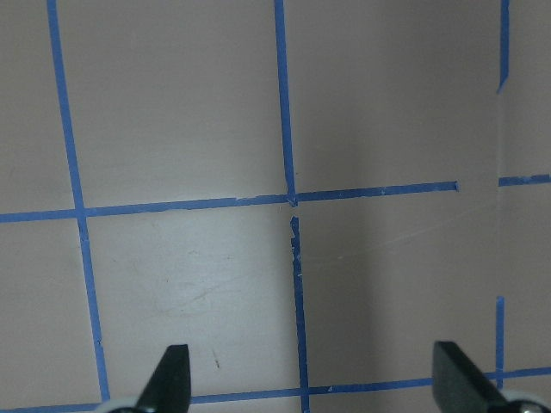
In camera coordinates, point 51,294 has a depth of four hundred sixty-three millimetres.
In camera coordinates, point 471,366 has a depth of one hundred twenty-four millimetres.
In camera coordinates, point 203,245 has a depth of four hundred fifty-nine millimetres.
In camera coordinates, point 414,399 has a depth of four hundred ninety-three millimetres.
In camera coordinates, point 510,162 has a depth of four hundred fifty-one millimetres.
